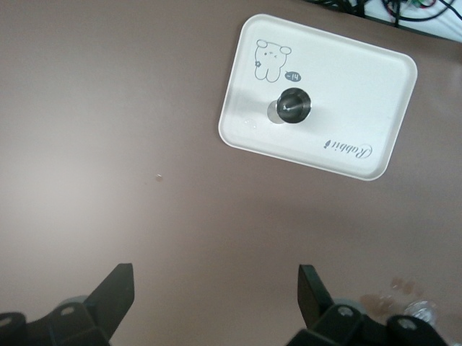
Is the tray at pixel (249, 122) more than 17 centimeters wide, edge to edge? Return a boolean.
True

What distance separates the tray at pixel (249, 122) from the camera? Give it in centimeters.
48.8

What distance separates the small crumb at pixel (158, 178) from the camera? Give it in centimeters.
50.0

